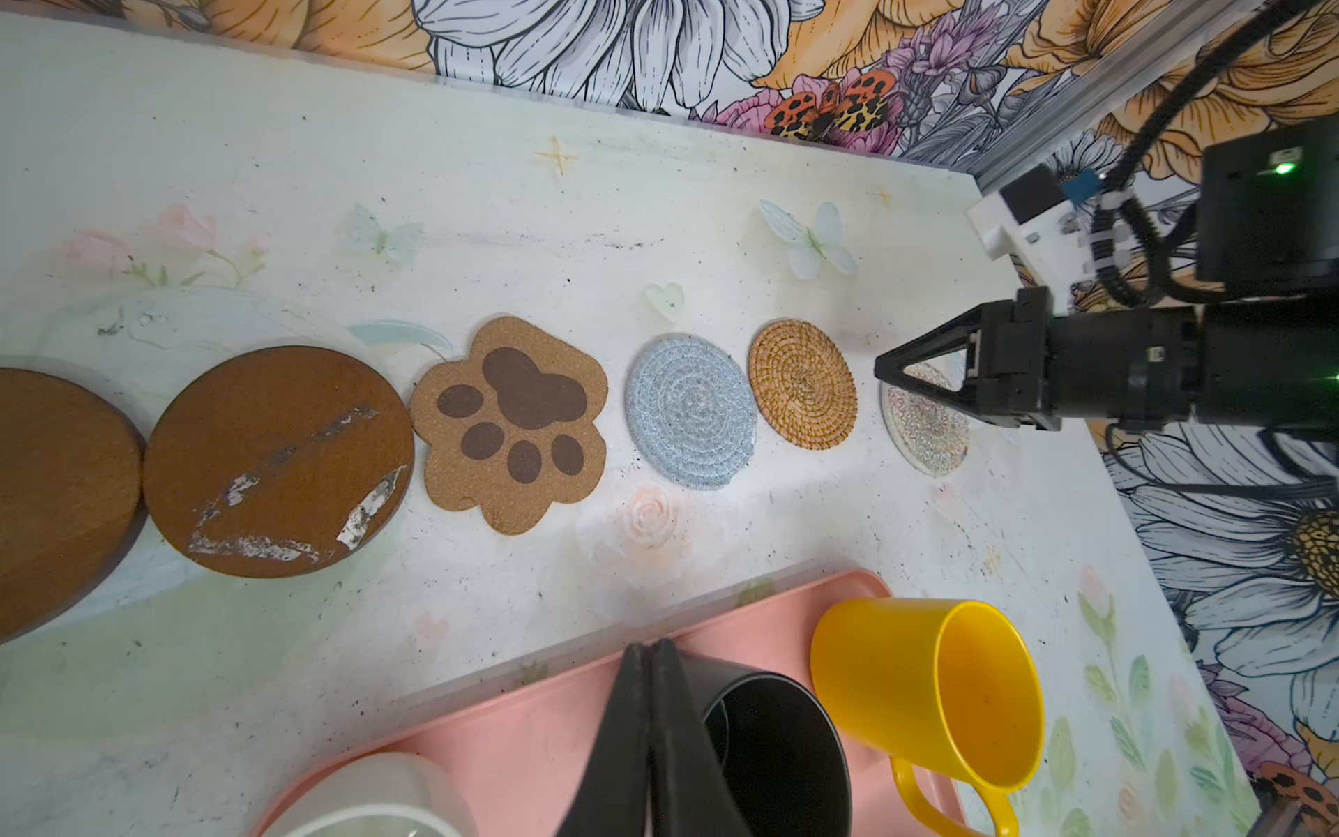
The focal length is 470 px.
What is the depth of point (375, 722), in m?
0.22
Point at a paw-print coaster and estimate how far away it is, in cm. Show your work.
Position in the image: (504, 408)
Edge pixels: (420, 381), (600, 476)
Size in the image = sqrt((600 - 420)^2 + (476 - 381)^2) = 204 px
Physical size ≈ 11.8 cm
Depth = focal length * physical size / size in the image = 470 * 11.8 / 204 = 27.2 cm
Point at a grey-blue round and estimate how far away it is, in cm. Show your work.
Position in the image: (690, 405)
Edge pixels: (636, 358), (745, 463)
Size in the image = sqrt((745 - 636)^2 + (463 - 358)^2) = 151 px
Physical size ≈ 10.7 cm
Depth = focal length * physical size / size in the image = 470 * 10.7 / 151 = 33.3 cm
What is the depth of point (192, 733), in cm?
19.9
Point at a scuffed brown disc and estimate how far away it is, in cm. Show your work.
Position in the image: (281, 446)
Edge pixels: (278, 347), (278, 576)
Size in the image = 576 - 347 = 229 px
Physical size ≈ 10.8 cm
Depth = focal length * physical size / size in the image = 470 * 10.8 / 229 = 22.2 cm
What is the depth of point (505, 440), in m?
0.28
